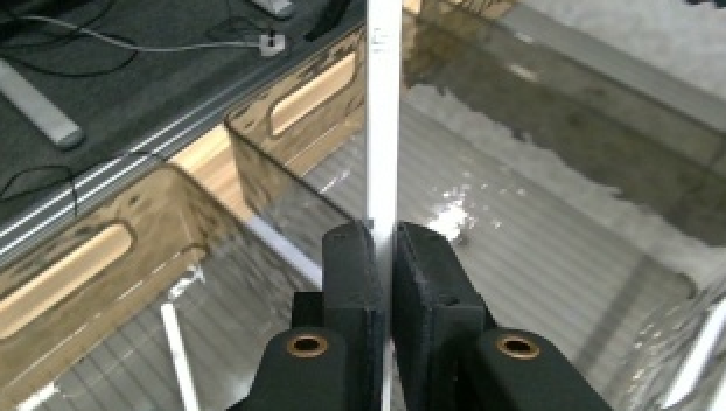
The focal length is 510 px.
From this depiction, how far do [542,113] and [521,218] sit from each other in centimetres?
6.9

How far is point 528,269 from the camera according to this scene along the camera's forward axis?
1.047 ft

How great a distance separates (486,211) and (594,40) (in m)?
0.222

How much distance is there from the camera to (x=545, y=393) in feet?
0.201

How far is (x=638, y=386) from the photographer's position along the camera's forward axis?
0.903ft

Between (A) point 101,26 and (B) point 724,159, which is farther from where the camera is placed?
(A) point 101,26

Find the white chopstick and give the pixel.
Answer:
(381,129)

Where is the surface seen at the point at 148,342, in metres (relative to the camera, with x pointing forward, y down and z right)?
(0.277, 0.078, -0.122)

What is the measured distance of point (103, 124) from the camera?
1248 mm

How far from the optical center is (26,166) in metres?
1.159

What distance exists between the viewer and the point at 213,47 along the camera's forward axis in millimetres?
1441

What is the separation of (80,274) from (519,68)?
28.4 centimetres

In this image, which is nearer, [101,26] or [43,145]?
[43,145]

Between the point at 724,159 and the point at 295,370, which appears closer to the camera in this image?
the point at 295,370

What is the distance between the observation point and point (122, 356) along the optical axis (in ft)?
0.892

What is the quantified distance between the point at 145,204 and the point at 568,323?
0.249 m

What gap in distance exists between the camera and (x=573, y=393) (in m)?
0.061

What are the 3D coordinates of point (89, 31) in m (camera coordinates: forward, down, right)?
(1.454, -0.509, -0.799)
